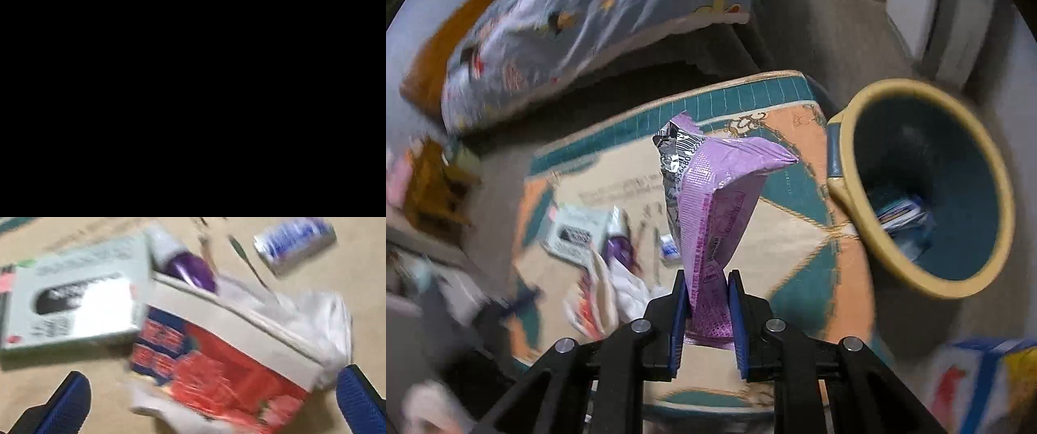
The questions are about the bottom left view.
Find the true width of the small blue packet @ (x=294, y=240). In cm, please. Approx. 3.0 centimeters.
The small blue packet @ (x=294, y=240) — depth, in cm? Approx. 20.9 centimeters.
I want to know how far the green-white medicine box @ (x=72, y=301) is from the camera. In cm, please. Approx. 18.4 centimeters.
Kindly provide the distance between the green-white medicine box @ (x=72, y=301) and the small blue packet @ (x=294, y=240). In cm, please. Approx. 15.2 centimeters.
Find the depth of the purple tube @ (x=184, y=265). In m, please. Approx. 0.191 meters.
